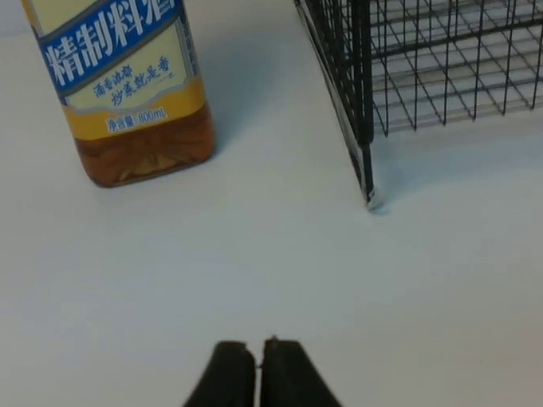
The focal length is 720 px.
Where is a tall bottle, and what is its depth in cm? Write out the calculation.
Pixel: (120, 46)
Edge pixels: (41, 55), (187, 22)
Apparent size = sqrt((187 - 41)^2 + (55 - 22)^2) = 150 px
Physical size ≈ 7.3 cm
Distance from the camera = focal length * physical size / apparent size = 720 * 7.3 / 150 = 35.0 cm
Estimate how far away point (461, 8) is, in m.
0.482
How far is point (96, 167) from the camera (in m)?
0.394
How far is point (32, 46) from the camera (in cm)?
54.5
